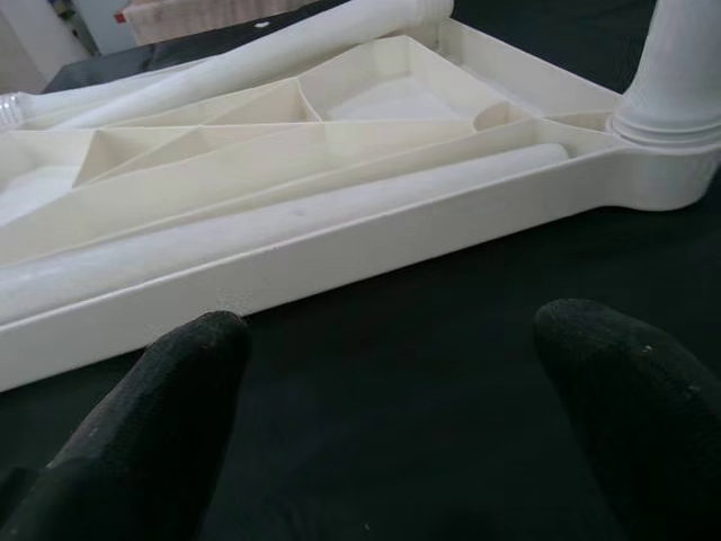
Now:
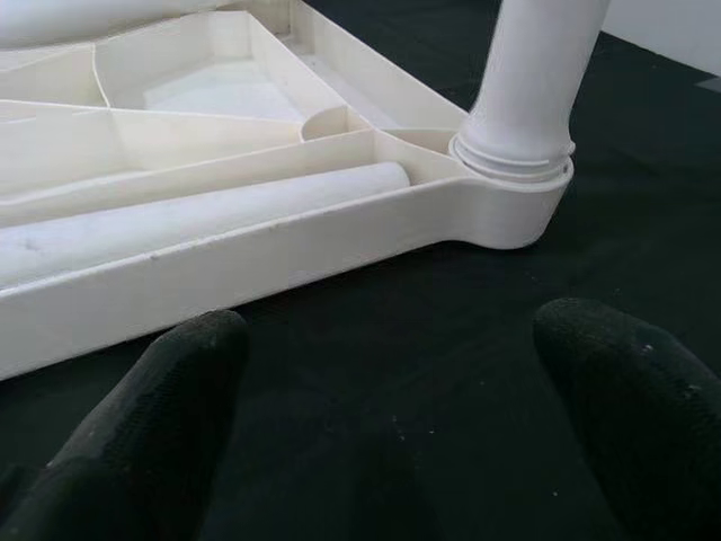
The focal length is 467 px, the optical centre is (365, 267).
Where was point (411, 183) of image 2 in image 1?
[571, 156]
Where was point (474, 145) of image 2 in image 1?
[632, 120]
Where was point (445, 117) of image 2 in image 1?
[600, 101]
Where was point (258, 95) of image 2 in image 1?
[420, 103]
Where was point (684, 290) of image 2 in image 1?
out of view
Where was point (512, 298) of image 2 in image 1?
[674, 256]
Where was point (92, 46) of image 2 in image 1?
[296, 79]
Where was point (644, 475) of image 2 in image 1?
on the gripper
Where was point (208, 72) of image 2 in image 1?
[377, 90]
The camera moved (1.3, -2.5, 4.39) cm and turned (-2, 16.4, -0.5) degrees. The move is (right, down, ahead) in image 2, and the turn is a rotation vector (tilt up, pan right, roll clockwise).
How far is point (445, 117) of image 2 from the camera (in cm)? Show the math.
Same point in image 1: (600, 101)
Lens distortion: small
With the camera's turn undone = (600, 101) rotated by (2, -16.4, 0.5) degrees = (453, 100)
Shift in y = 100 − 117 = -17 px
Pixels from centre = 100 − 267 = -167 px
Depth = (focal length × move down − pixels from centre × move ahead) / shift = (467 × (-2.5) − (-167) × 4.39) / (-17) = (-1167.5 − (-733.13)) / (-17) = -434.37 / (-17) = 25.6 cm
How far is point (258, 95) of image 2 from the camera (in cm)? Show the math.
Same point in image 1: (420, 103)
Lens distortion: small
With the camera's turn undone = (420, 103) rotated by (2, -16.4, 0.5) degrees = (287, 83)
Shift in x = 287 − 258 = 29 px
Pixels from centre = 287 − 365 = -78 px
Depth = (focal length × move right − pixels from centre × move ahead) / shift = (467 × 1.3 − (-78) × 4.39) / 29 = (607.1 − (-342.42)) / 29 = 949.52 / 29 = 32.7 cm
